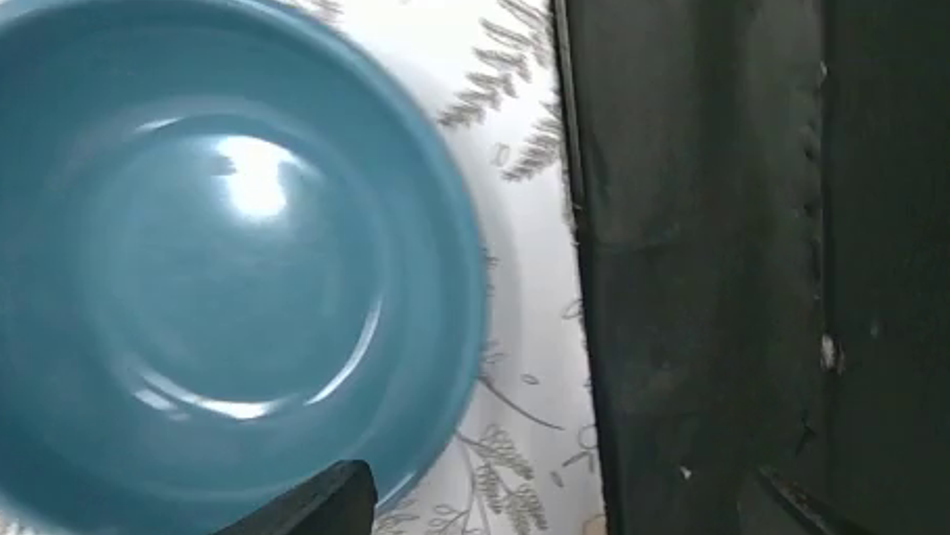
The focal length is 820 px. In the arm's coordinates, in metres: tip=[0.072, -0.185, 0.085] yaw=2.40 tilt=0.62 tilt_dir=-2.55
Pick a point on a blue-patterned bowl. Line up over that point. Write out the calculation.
Blue-patterned bowl: pixel (199, 276)
Spot straight below the gripper: (513, 379)
Offset right in the picture ~ -0.075 m
Offset up in the picture ~ 0.030 m
Picture right, in the arm's axes = (cos(yaw), sin(yaw)) = (cos(2.40), sin(2.40)) = (-0.737, 0.675)
Picture up, in the arm's axes = (-sin(yaw), cos(yaw)) = (-0.675, -0.737)
Move = offset right * picture right + offset up * picture up = -0.075 * (-0.737, 0.675) + 0.030 * (-0.675, -0.737) = (0.035, -0.073) m
Goal = tip + move = (0.072, -0.185) + (0.035, -0.073) = (0.107, -0.258) m
Length of the move = sqrt(0.035**2 + (-0.073)**2) = 0.081 m
Lined up before the move (within 0.02 m)? 0.081 >= 0.02, so no
